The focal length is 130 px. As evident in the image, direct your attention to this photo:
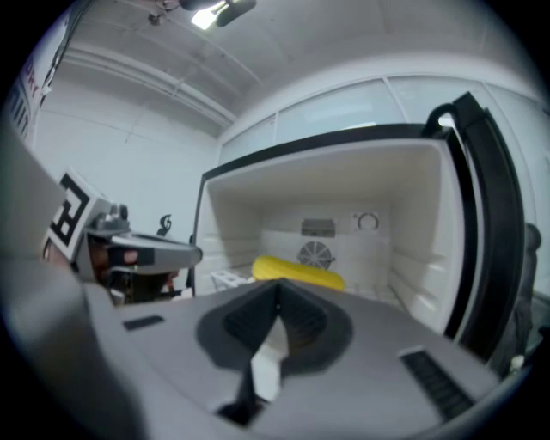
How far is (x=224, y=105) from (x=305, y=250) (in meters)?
2.75

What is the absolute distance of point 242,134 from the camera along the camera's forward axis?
150.6cm

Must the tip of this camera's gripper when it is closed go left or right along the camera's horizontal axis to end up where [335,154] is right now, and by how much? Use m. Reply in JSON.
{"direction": "right", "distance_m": 0.068}

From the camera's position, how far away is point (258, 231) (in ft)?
1.25

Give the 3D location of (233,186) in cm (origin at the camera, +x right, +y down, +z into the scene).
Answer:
(-8.3, -5.9, 23.6)

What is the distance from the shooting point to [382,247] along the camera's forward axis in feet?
0.75

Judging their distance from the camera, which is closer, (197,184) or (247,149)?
(247,149)

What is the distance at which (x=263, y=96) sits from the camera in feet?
4.61

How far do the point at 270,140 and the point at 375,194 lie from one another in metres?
1.23

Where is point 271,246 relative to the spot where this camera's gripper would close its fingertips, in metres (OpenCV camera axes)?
(-0.010, 0.033, 0.269)

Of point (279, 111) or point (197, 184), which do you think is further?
point (197, 184)

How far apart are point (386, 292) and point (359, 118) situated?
1.04 m

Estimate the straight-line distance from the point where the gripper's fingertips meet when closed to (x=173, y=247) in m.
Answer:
0.11

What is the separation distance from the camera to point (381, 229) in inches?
9.22

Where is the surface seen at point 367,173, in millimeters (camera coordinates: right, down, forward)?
(113, -55, 139)

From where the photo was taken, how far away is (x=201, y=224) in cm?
23.6

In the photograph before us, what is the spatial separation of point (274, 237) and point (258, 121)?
61.18 inches

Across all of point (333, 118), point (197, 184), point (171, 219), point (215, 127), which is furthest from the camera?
point (215, 127)

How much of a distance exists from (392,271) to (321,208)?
209 mm

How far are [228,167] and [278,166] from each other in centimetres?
10.0

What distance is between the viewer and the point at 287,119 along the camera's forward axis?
42.30 inches

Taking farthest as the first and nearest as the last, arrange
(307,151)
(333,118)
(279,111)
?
(279,111) > (333,118) > (307,151)

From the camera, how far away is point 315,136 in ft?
0.42

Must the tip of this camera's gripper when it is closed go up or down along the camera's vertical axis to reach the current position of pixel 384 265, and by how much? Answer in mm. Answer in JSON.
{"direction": "down", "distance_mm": 49}

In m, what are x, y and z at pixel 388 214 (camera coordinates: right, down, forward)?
(0.240, -0.006, 0.229)

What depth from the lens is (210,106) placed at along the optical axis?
1398 millimetres
